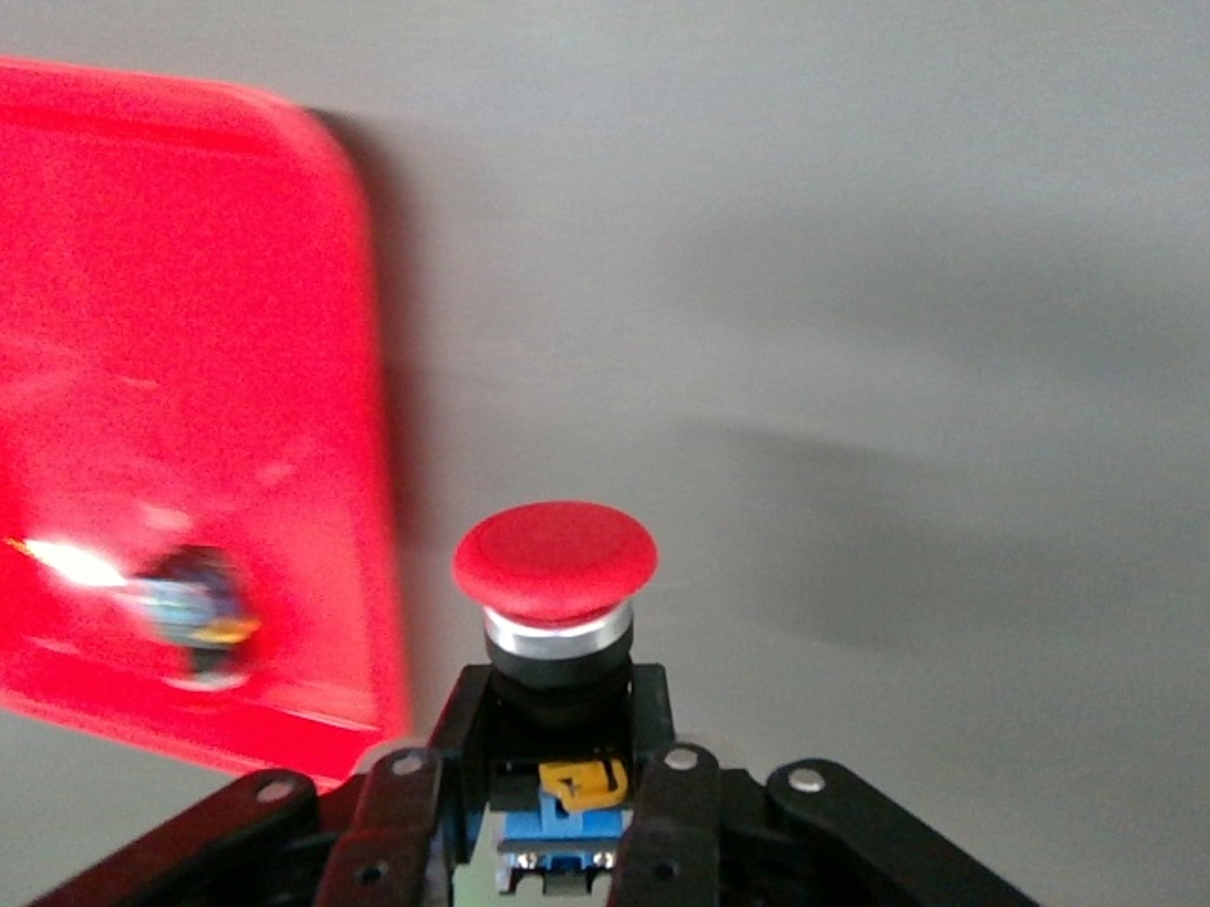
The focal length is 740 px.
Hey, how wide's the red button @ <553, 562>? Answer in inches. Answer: 1.4 in.
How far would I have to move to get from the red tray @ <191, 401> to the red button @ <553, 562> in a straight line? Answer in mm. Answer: 256 mm.
